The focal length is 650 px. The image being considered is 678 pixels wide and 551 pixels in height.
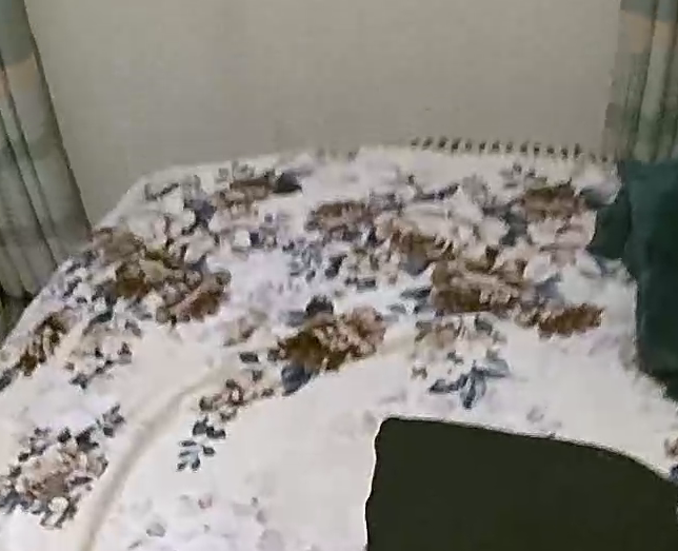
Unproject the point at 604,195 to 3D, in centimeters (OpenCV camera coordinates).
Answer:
(46.7, -16.0, 110.3)

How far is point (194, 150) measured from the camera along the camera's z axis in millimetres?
1740

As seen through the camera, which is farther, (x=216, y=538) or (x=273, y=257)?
(x=273, y=257)

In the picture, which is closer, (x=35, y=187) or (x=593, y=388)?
(x=593, y=388)

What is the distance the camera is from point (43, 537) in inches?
25.64

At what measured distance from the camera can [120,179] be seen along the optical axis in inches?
72.83

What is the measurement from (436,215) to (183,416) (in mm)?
547

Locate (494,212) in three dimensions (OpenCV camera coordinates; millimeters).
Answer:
(258, -112, 1083)

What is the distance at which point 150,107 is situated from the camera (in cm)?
169.1

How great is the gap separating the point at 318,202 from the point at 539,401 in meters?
0.591

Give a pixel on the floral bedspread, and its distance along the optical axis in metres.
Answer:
(243, 397), 0.794 metres

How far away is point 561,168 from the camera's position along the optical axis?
120.0 cm

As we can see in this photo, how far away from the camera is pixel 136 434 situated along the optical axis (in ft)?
2.506

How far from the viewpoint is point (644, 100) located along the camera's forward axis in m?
1.259

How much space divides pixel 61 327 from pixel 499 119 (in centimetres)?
105.1

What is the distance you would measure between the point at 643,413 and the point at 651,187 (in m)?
0.419

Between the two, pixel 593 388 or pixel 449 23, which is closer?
pixel 593 388

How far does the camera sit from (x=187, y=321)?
3.075 feet
